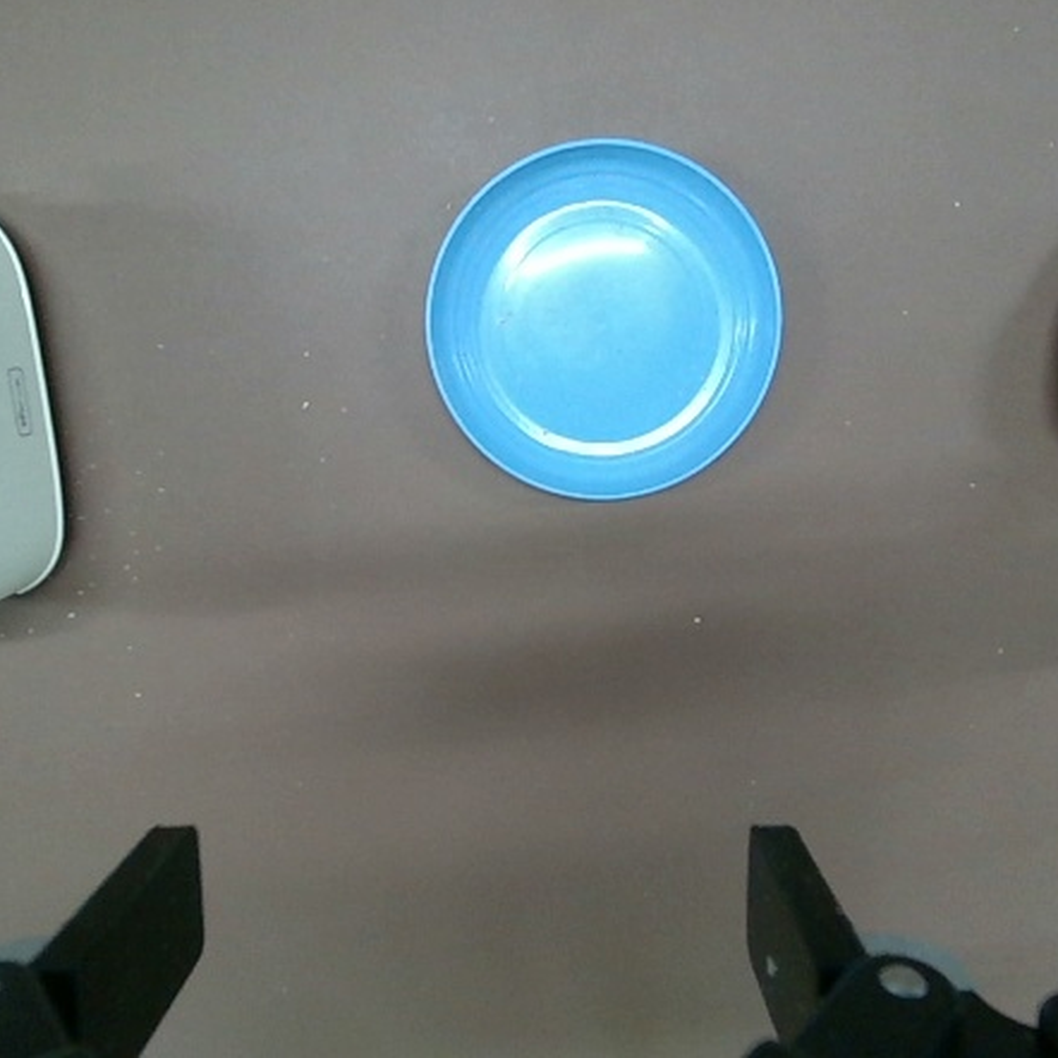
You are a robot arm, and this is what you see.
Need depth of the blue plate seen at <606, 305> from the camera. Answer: 53.1 cm.
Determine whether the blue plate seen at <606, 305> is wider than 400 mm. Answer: No.
